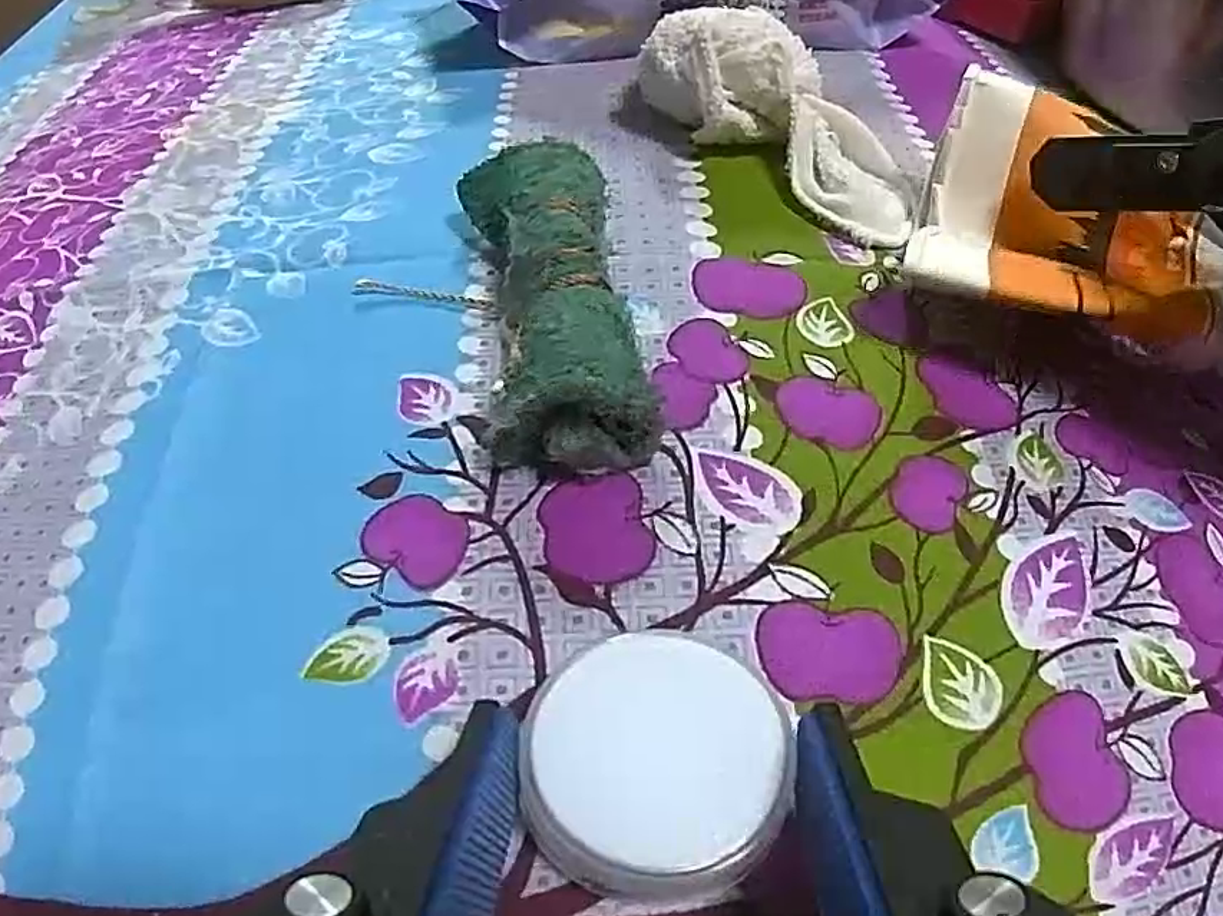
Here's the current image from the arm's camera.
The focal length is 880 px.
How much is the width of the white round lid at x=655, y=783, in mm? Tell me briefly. Measured across, the white round lid at x=655, y=783 comes to 38mm.
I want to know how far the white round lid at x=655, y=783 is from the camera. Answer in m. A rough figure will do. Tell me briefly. From where the picture was taken, the white round lid at x=655, y=783 is about 0.11m away.
